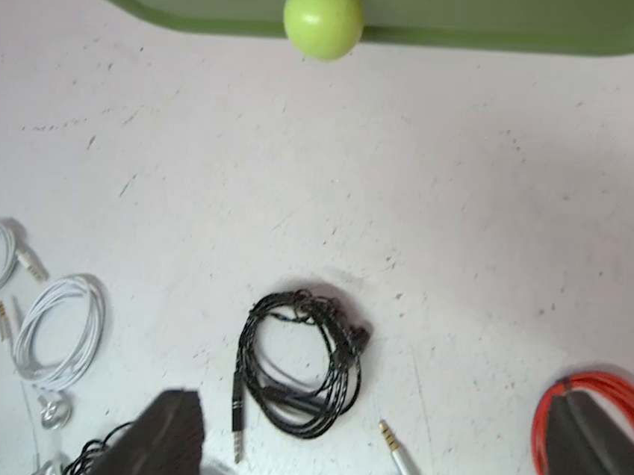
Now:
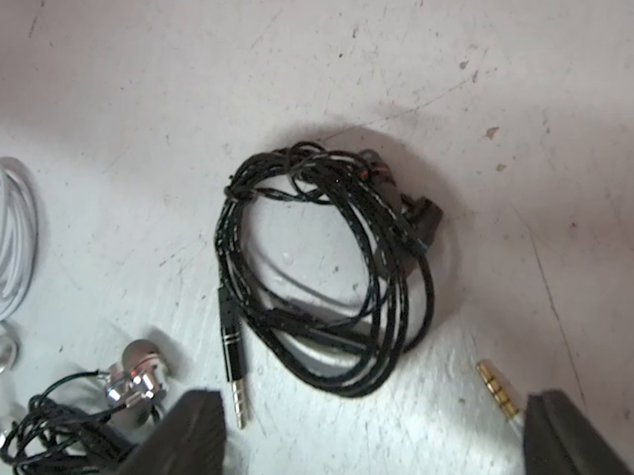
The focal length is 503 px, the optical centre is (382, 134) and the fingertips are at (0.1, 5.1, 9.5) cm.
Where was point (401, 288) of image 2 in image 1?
[345, 376]
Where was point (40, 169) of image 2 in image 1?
[113, 285]
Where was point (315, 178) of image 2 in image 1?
[307, 309]
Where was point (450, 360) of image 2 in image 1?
[365, 420]
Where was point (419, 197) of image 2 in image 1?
[358, 326]
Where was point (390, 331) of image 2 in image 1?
[334, 401]
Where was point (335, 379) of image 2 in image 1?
[298, 429]
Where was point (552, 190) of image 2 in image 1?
[425, 329]
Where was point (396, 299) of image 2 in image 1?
[340, 382]
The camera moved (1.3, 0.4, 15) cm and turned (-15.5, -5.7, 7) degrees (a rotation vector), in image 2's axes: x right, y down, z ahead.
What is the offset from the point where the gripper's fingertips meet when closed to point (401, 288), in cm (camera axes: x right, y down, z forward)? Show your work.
Same point in image 1: (345, 376)
Lens distortion: small, but non-square pixels can throw off triangulation
Depth by eye: about 14.2 cm
Right of the camera: about 0.5 cm
Down from the camera: about 4.0 cm
From the fingertips = (right, down, depth) - fingertips = (0.5, 4.0, 14.2) - (0.1, 5.1, 9.5) = (0.4, -1.1, 4.7) cm
Between the fingers? no
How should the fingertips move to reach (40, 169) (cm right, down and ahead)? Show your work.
Same point in image 1: (113, 285)
Lens distortion: small
Corrected for the turn = (113, 285) rotated by (15.5, 5.7, -7) degrees = (196, 167)
Disparity in x = 196 - 40 = 156 px
Pixels from centre = 196 - 382 = -186 px
Depth = (focal length * move right - pixels from centre * move ahead) / disparity = (503 * 1.3 - (-186) * 15) / 156 = (653.9 - (-2790)) / 156 = 3443.9 / 156 = 22.1 cm
Right of the camera = (x - centre x) * depth / focal length = (40 - 382) * 22.1 / 503 = -15.0 cm
Down from the camera = (y - centre y) * depth / focal length = (169 - 134) * 22.1 / 503 = 1.5 cm
From the fingertips = (right, down, depth) - fingertips = (-15.0, 1.5, 22.1) - (0.1, 5.1, 9.5) = (-15.1, -3.6, 12.6) cm
Between the fingers? no
